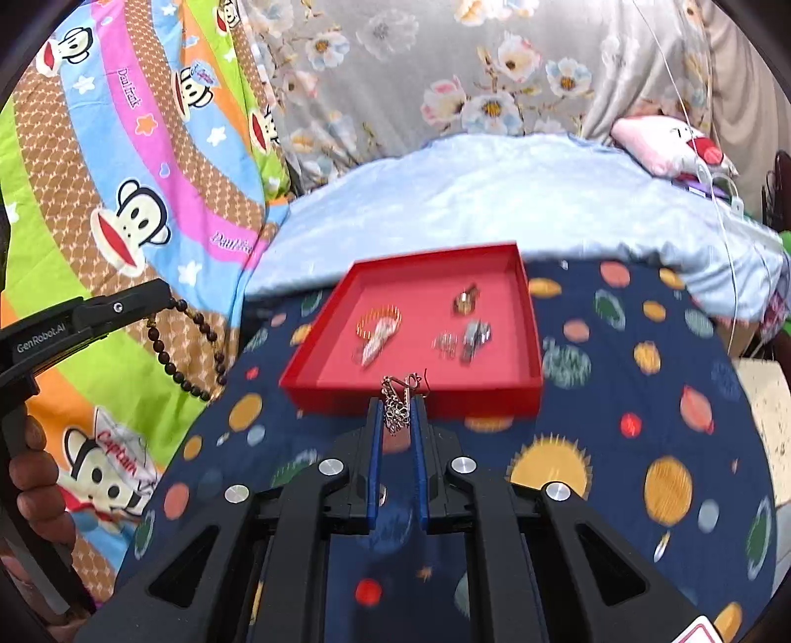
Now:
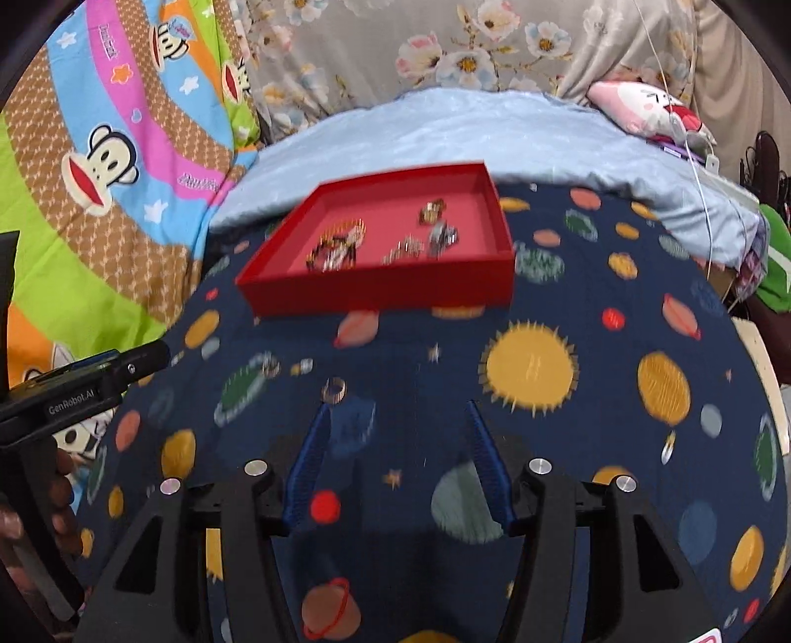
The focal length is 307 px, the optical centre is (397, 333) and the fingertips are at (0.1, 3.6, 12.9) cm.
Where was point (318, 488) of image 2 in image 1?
[362, 577]
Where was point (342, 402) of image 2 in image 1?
[383, 507]
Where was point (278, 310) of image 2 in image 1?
[320, 407]
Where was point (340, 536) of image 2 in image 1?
[379, 618]
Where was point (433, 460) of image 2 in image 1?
[458, 559]
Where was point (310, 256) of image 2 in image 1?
[349, 349]
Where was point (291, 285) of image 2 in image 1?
[332, 392]
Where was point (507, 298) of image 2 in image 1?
[534, 411]
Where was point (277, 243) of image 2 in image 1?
[315, 336]
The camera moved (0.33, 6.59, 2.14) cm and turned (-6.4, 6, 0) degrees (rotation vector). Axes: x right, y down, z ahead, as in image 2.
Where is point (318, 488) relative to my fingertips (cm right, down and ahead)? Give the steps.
Same point in image 1: (362, 577)
Lens distortion: too large to triangulate
Estimated depth ~ 16.6 cm
Right of the camera ~ -4.8 cm
Down from the camera ~ 9.5 cm
From the fingertips = (right, down, depth) - fingertips = (-4.8, 9.5, 16.6) - (0.1, 3.6, 12.9) = (-4.9, 5.9, 3.7) cm
Between the fingers? no
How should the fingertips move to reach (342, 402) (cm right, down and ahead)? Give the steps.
Same point in image 1: (383, 507)
Lens distortion: too large to triangulate
Estimated depth ~ 20.7 cm
Right of the camera ~ -3.8 cm
Down from the camera ~ 4.8 cm
From the fingertips = (right, down, depth) - fingertips = (-3.8, 4.8, 20.7) - (0.1, 3.6, 12.9) = (-3.9, 1.2, 7.8) cm
Between the fingers? no
